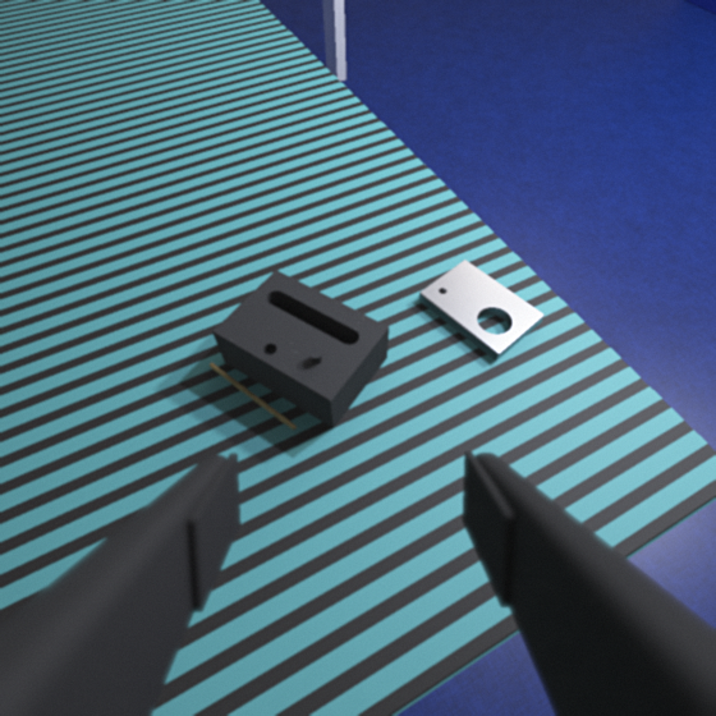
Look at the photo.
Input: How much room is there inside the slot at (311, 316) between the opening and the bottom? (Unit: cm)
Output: ~2 cm
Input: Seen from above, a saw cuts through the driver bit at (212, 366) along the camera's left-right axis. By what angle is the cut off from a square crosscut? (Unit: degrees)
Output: ~51°
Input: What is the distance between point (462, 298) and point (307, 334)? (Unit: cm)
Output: ~12 cm
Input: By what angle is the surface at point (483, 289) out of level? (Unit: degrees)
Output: ~0°
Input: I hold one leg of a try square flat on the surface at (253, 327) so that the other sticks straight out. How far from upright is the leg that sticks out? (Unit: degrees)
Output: ~0°
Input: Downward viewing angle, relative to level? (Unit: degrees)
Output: ~56°
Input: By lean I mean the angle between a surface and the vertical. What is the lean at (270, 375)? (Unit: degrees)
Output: ~0°
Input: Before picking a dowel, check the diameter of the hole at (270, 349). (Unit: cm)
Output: ~1 cm
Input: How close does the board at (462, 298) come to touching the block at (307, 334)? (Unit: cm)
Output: ~5 cm
